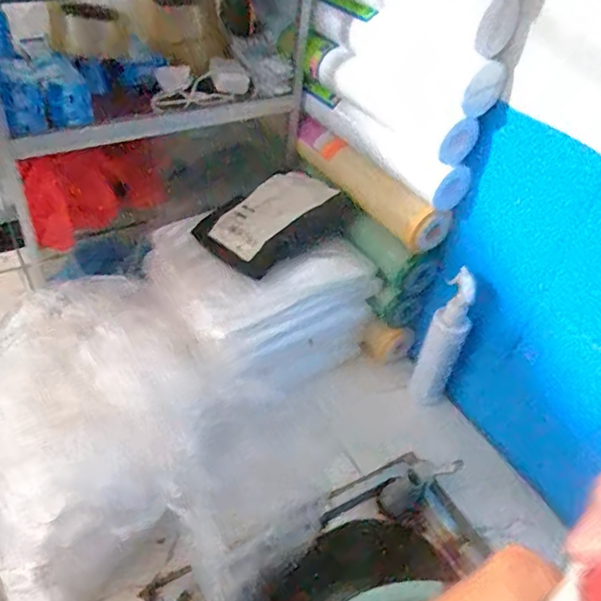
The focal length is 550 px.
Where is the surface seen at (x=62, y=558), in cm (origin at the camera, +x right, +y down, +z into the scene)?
(-22.8, 24.7, 53.4)

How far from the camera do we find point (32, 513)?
521 millimetres

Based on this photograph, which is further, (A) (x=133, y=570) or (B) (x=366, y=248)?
(B) (x=366, y=248)

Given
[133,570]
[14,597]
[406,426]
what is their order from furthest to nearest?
[406,426] > [133,570] > [14,597]

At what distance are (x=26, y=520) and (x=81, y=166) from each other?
447 millimetres

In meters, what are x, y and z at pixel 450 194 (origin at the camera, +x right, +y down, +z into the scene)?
(0.192, -0.135, 0.708)

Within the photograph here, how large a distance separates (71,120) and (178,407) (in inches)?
15.62

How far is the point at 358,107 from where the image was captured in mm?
787

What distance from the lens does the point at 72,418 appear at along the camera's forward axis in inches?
22.59

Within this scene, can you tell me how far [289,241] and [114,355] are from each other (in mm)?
273

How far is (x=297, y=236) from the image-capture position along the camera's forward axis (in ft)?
2.50

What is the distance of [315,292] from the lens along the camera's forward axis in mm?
762

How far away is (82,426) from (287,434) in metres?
0.26

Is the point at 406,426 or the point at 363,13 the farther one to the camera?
the point at 406,426

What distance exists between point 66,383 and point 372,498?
40.7cm

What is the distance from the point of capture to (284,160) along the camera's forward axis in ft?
3.02

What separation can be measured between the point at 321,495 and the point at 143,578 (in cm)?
23.2

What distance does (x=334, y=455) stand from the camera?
777mm

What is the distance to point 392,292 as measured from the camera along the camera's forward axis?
2.621ft

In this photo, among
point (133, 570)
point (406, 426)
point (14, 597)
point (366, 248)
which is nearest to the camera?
point (14, 597)

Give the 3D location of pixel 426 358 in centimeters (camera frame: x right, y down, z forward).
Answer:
(18.2, 8.4, 80.7)

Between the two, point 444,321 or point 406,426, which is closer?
point 444,321

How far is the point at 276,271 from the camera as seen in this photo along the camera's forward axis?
75.1cm
